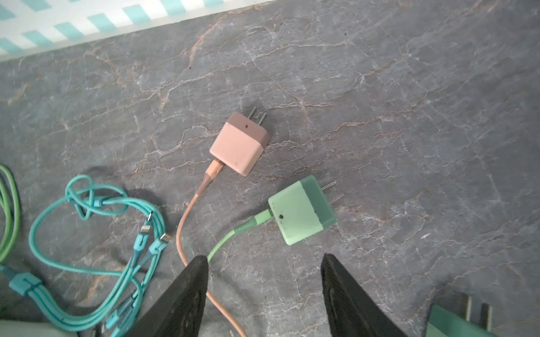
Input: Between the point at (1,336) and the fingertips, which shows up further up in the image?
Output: In the image, the fingertips appear further up.
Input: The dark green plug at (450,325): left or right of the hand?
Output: Right, I think.
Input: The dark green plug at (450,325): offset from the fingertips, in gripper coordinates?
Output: Move 0.128 m to the right, 0.065 m down and 0.005 m forward.
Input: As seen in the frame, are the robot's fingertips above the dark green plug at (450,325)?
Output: Yes.
